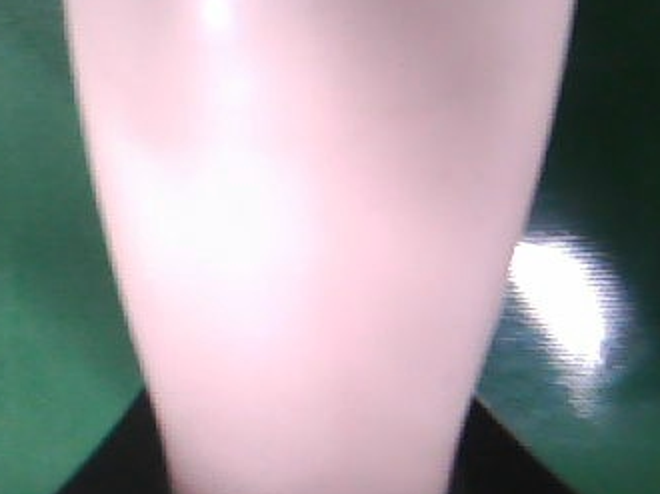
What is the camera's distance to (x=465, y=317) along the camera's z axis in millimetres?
89

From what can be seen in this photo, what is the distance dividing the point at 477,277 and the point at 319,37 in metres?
0.027

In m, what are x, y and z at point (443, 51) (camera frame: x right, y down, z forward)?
(0.009, -0.015, 0.077)

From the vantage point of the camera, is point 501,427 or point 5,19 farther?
point 5,19

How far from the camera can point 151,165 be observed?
0.082m

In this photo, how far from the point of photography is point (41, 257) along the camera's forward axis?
6.48 inches

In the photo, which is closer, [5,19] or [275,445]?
[275,445]

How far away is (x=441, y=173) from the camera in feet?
0.265

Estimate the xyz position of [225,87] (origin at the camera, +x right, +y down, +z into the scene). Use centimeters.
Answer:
(-0.8, -1.2, 7.6)

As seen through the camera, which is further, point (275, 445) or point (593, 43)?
point (593, 43)

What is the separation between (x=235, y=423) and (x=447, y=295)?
2.1 centimetres

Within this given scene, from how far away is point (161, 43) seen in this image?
7.6 centimetres

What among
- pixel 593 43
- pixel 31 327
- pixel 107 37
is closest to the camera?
pixel 107 37

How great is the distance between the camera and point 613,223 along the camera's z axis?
15.9 cm

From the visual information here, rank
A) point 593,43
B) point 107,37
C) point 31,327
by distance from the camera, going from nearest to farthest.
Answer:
point 107,37 → point 593,43 → point 31,327

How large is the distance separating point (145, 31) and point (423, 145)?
24mm

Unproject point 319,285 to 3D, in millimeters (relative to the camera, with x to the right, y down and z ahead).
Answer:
(-1, 3, 82)

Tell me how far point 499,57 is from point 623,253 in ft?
0.297

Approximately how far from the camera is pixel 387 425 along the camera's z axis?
8.9 centimetres

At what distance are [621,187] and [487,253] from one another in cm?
7.5

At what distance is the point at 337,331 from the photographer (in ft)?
0.276

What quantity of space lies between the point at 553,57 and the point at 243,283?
1.32 inches

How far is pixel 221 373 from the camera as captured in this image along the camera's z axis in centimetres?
8.6
